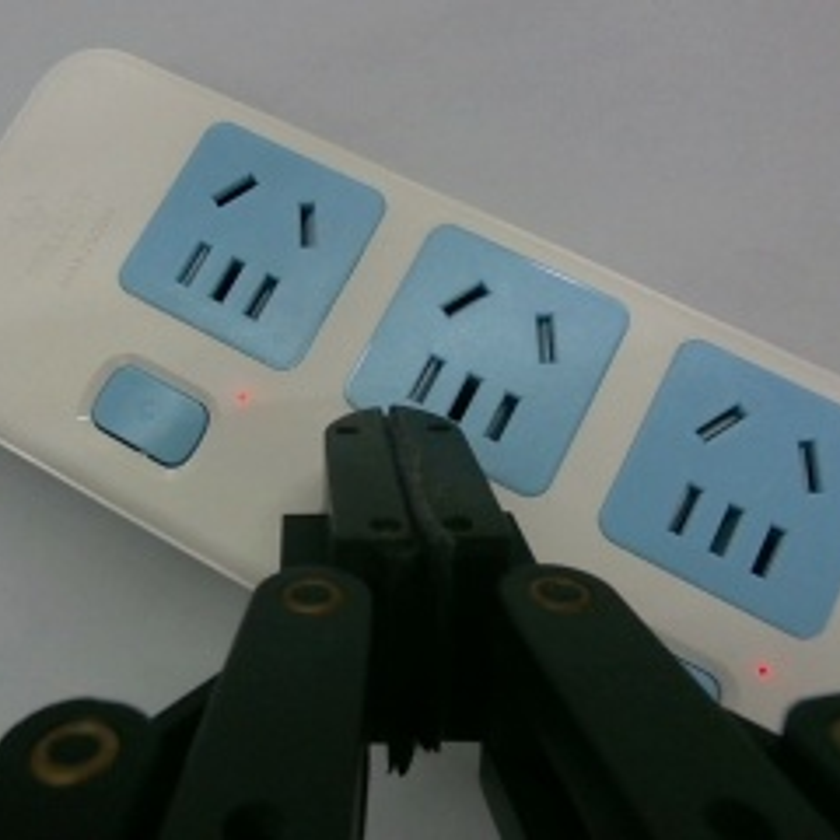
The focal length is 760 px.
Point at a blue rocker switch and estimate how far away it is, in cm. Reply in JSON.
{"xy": [148, 411], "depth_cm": 12.1}
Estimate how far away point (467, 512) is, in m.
0.080
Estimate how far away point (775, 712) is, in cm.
10.8
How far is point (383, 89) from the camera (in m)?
0.163
